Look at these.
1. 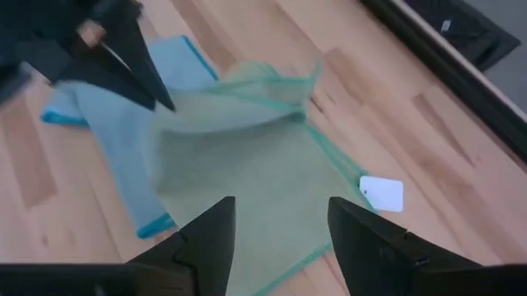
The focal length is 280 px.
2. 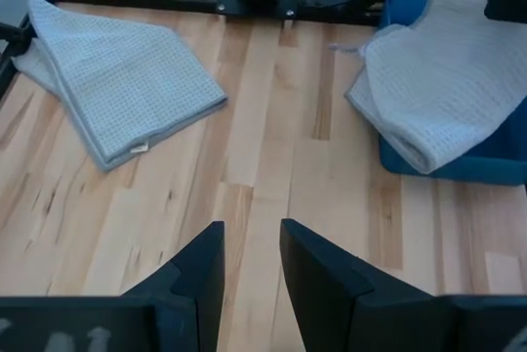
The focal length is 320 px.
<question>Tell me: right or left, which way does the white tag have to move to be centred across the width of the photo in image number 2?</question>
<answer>right</answer>
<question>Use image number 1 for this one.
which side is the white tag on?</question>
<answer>right</answer>
